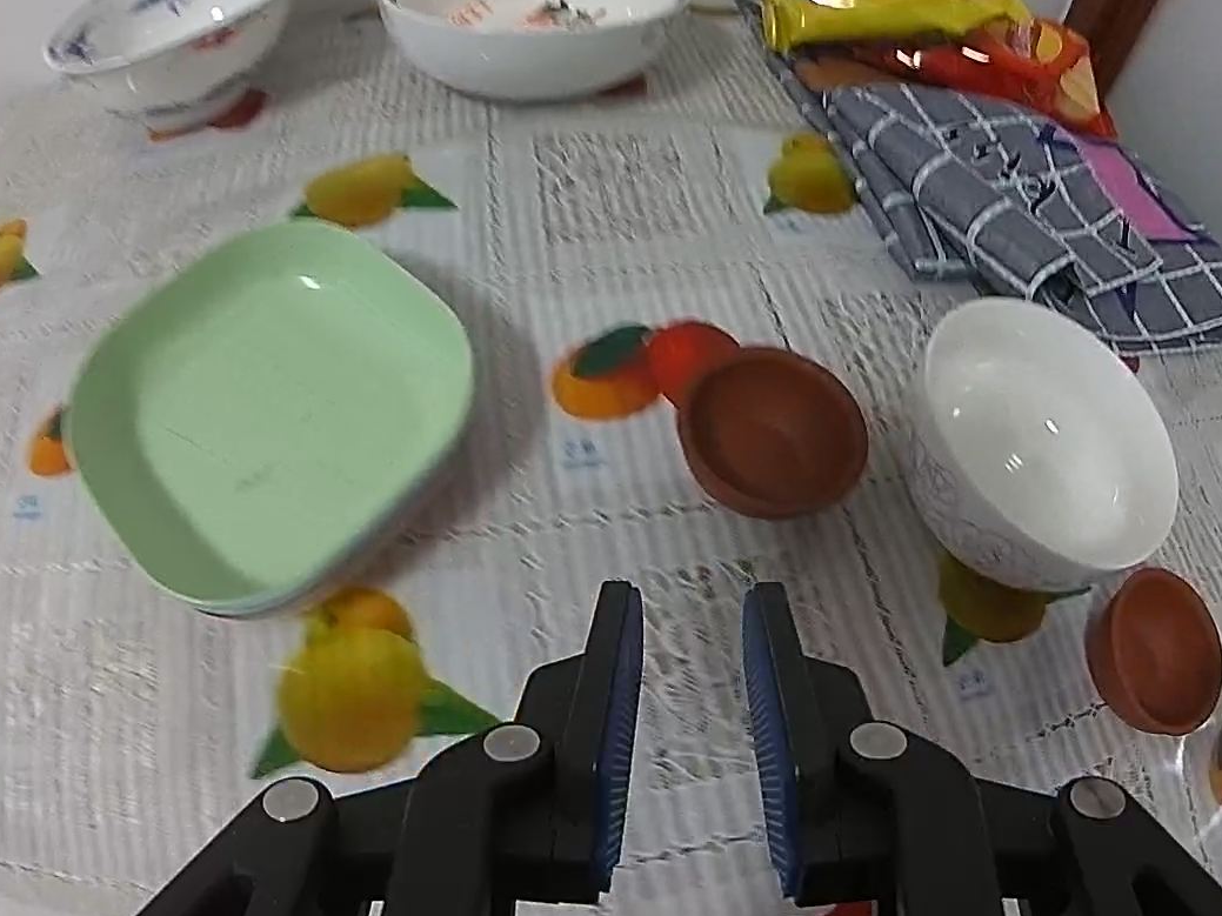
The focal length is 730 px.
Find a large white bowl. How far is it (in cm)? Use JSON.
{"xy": [1044, 476], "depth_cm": 30.2}
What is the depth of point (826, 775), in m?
0.07
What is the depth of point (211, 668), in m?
0.20
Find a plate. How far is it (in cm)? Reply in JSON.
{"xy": [261, 418], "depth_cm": 23.6}
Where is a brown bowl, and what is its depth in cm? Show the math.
Location: (770, 434)
Edges: (725, 357), (818, 509)
Apparent size = sqrt((818 - 725)^2 + (509 - 357)^2) = 178 px
True size ≈ 6.8 cm
Depth = focal length * true size / apparent size = 730 * 6.8 / 178 = 27.9 cm
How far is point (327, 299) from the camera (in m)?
0.26
